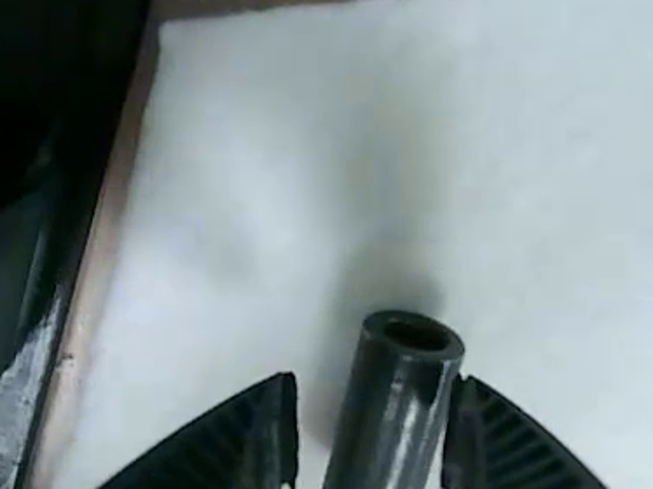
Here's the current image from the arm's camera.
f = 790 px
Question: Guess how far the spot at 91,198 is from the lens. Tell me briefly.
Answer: 15.4 centimeters.

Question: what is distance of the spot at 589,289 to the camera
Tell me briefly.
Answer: Estimated at 14.2 centimeters.

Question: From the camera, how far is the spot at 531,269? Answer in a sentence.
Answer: It's about 14.2 centimeters away.

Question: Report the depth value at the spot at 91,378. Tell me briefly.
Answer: Depth: 17.0 centimeters.

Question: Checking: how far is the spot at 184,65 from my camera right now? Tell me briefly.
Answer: Approximately 14.3 centimeters.

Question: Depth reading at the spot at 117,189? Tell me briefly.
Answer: 15.3 centimeters.

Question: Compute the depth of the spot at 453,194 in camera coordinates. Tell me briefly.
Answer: Close to 14.0 centimeters.

